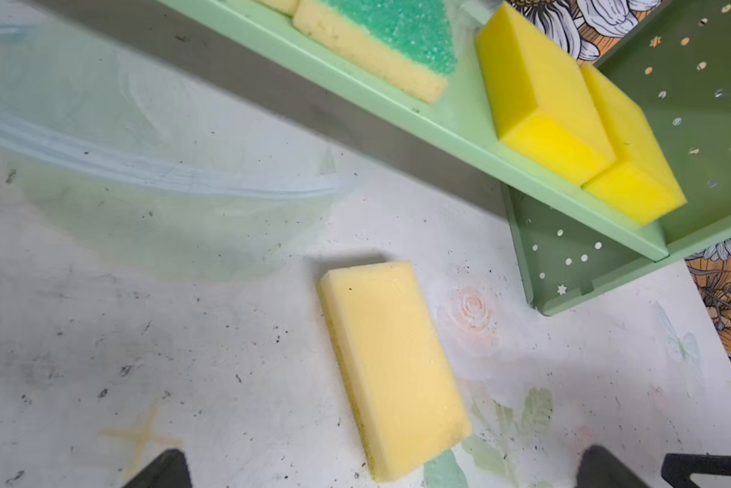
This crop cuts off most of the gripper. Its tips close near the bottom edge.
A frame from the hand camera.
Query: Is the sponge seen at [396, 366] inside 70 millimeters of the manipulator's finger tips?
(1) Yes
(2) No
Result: 2
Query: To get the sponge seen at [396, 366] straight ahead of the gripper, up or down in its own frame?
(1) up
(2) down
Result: 2
